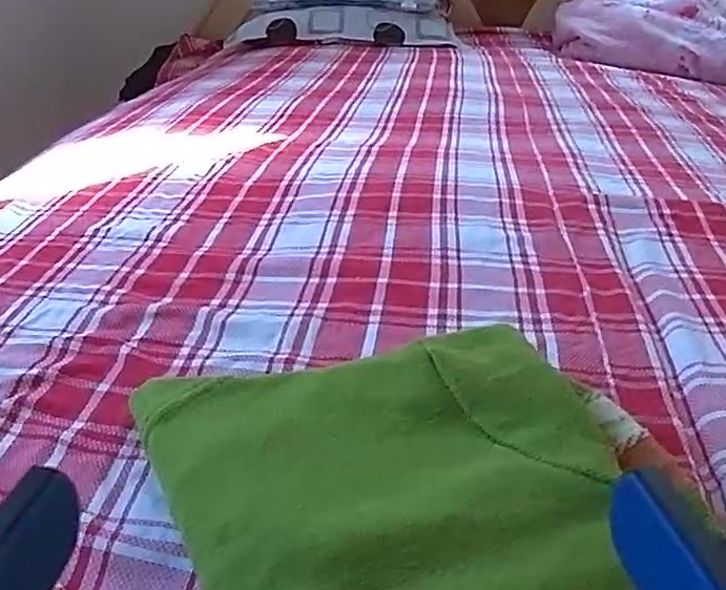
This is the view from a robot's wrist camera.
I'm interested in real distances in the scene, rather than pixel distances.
### Based on this photo, what's the distance between point x=540, y=62 and point x=489, y=169?
78.8 cm

### What distance is point x=475, y=509 from the camera at?
24.9 cm

### What is the depth value of point x=12, y=395?
37.5 cm

### what depth is point x=322, y=130 at
87.6 cm

### the depth at point x=443, y=300?
48.1 cm

### Say which is more distant from the camera: point x=590, y=91 or point x=540, y=62.
point x=540, y=62

### what is distance of point x=489, y=169 to the camera
71.3 cm

